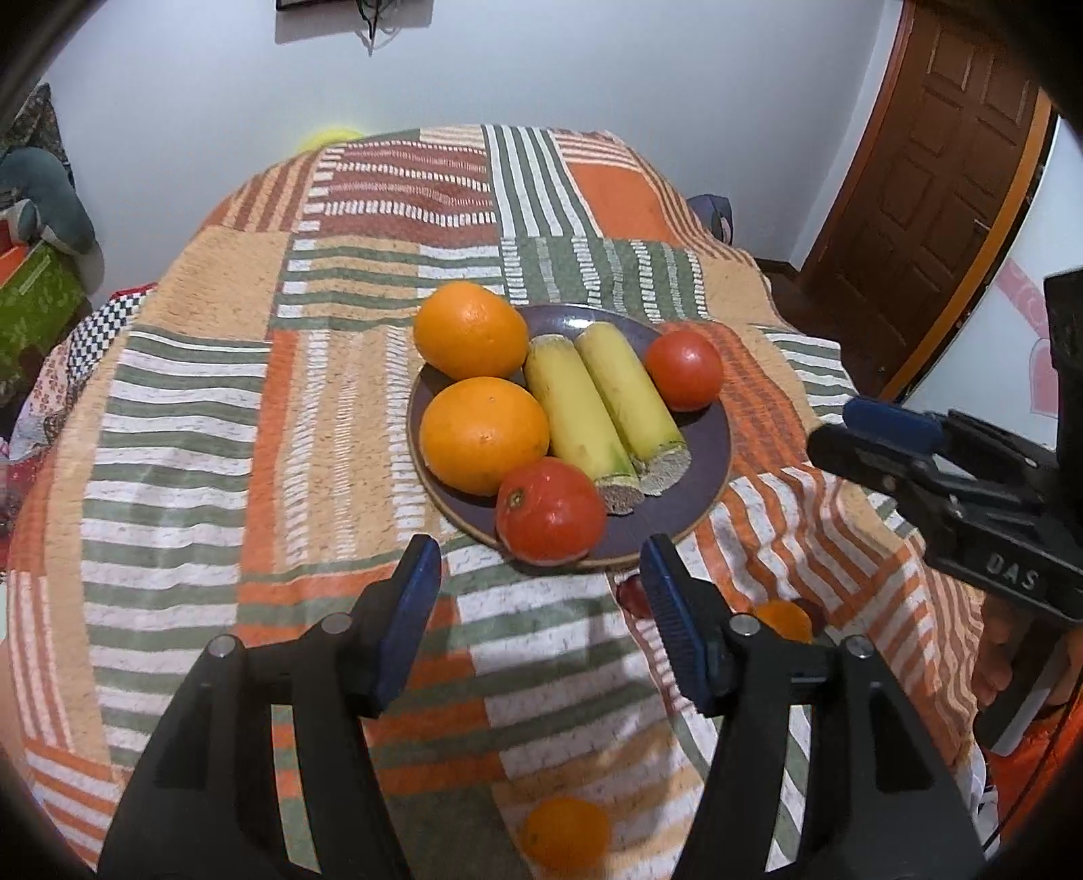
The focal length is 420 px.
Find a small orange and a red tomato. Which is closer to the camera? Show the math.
Small orange: at (468, 331), depth ≈ 20.7 cm
Red tomato: at (550, 512), depth ≈ 15.9 cm
Comparison: 15.9 < 20.7
Answer: red tomato
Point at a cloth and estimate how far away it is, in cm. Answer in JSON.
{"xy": [227, 478], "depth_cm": 19.6}
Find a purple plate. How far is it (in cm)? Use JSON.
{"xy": [671, 514], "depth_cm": 20.9}
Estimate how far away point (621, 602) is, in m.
0.185
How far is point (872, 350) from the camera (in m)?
1.472
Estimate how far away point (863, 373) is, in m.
1.469
